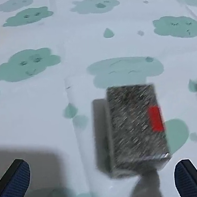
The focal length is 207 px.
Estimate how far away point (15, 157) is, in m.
0.145
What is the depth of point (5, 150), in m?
0.147
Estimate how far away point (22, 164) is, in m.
0.101
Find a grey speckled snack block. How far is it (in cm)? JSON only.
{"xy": [136, 126], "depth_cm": 12.7}
